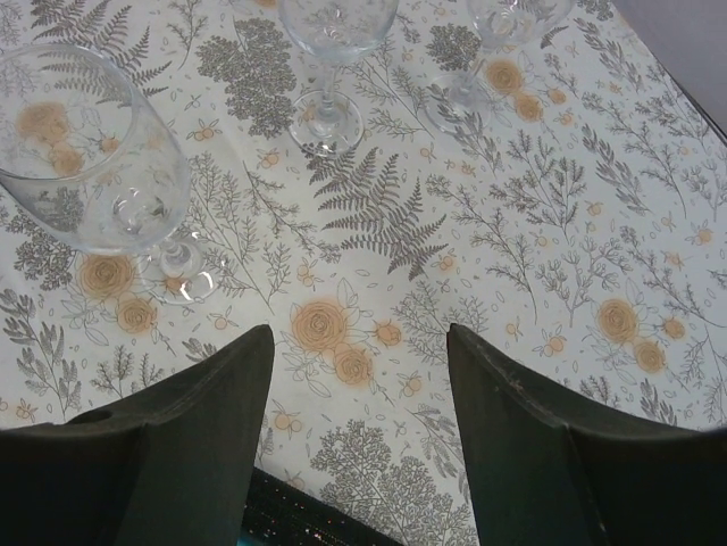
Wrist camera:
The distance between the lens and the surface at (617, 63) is 478 millimeters.
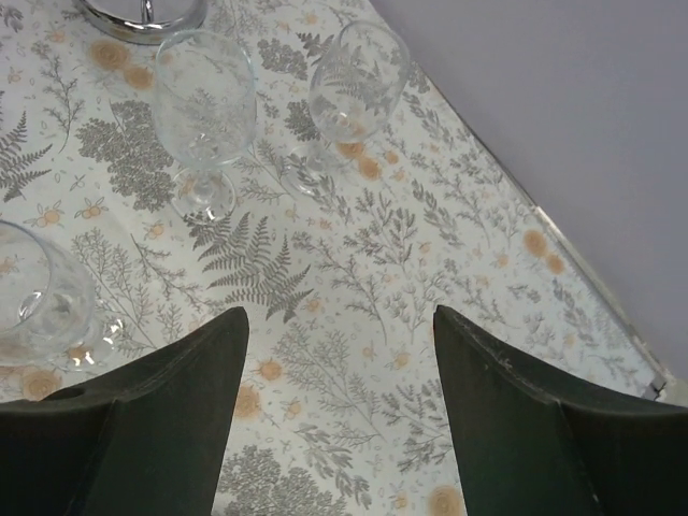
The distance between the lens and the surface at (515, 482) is 80 millimeters.
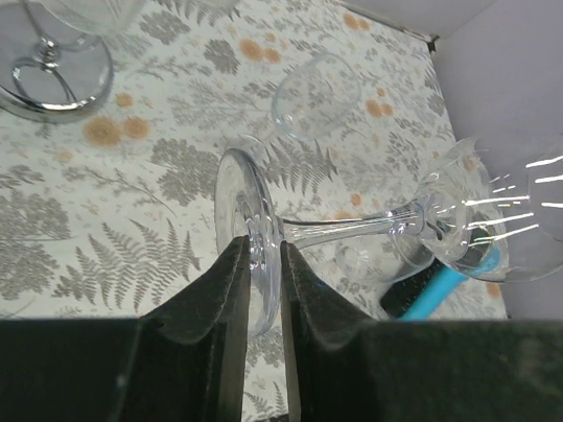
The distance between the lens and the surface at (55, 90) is 431 millimeters.
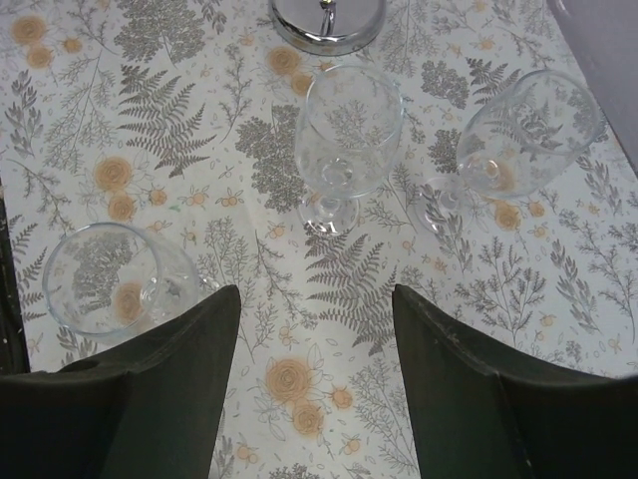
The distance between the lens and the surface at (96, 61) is 456 millimeters.
